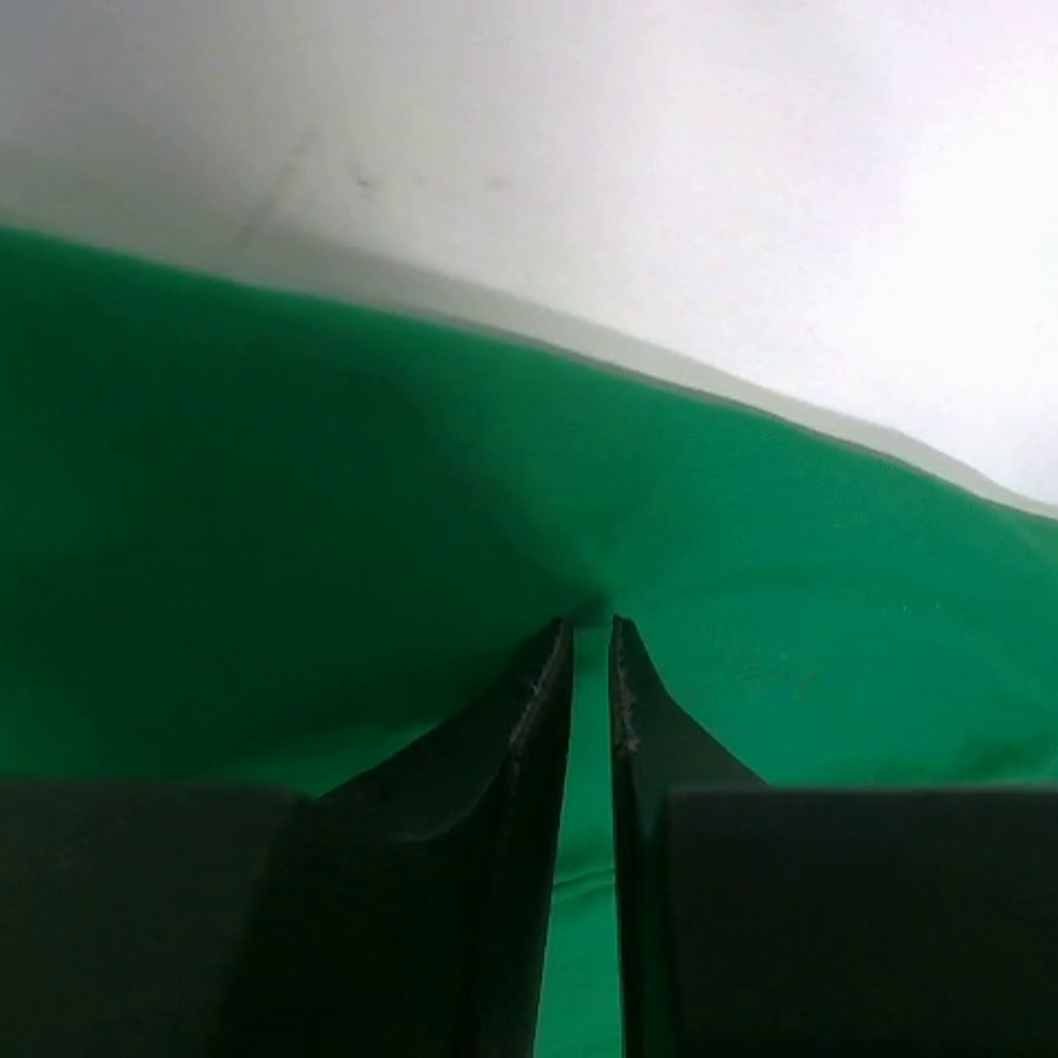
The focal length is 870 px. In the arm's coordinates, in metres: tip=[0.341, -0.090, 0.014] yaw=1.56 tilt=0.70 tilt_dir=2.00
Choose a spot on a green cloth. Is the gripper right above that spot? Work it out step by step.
Green cloth: pixel (241, 530)
Spot straight below the gripper: (574, 622)
Gap right in the picture ≈ -0.048 m
Gap up in the picture ≈ 0.038 m
Picture right, in the arm's axes = (cos(yaw), sin(yaw)) = (cos(1.56), sin(1.56)) = (0.011, 1.000)
Picture up, in the arm's axes = (-sin(yaw), cos(yaw)) = (-1.000, 0.011)
Move = gap right · picture right + gap up · picture up = -0.048 · (0.011, 1.000) + 0.038 · (-1.000, 0.011) = (-0.039, -0.048) m
Goal = tip + move = (0.341, -0.090) + (-0.039, -0.048) = (0.302, -0.138) m
Distance to move = √((-0.039)² + (-0.048)²) = 0.062 m
Lined up (within 0.02 m)? 0.062 ≥ 0.02, so no
